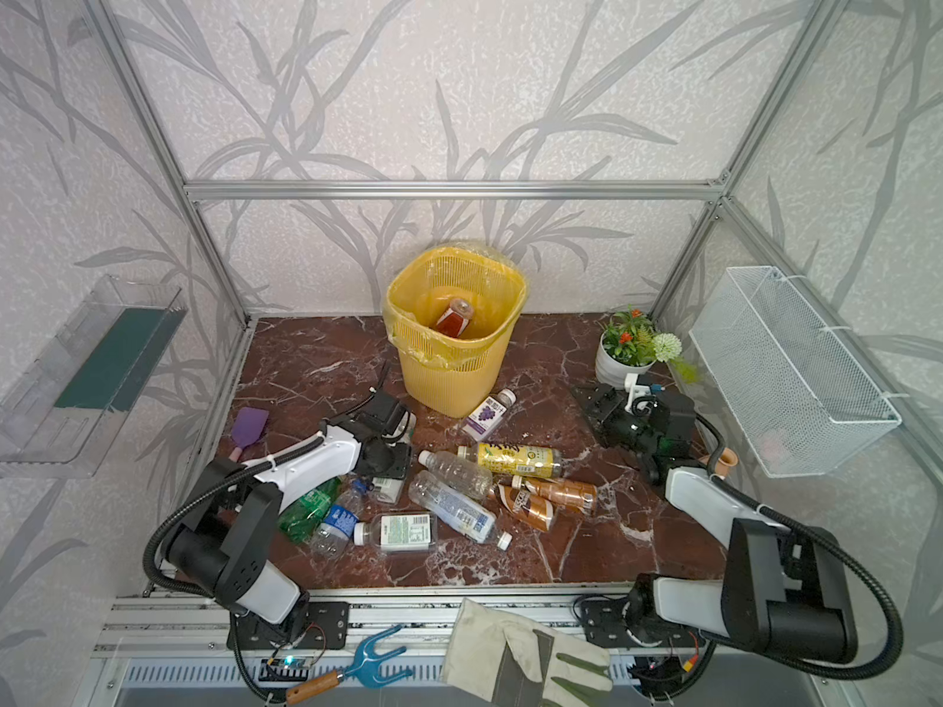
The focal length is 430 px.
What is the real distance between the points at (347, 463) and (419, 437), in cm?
38.5
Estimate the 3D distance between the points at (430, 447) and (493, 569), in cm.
27.8
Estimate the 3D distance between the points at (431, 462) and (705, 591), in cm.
51.3
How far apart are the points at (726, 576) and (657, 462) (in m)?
0.221
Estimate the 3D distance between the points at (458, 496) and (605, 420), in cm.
31.2
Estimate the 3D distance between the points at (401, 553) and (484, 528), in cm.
16.4
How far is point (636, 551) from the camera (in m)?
0.835
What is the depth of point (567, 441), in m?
0.985
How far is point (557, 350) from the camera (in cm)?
115.6
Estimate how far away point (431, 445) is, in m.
0.975
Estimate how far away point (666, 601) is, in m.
0.624
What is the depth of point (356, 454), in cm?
63.0
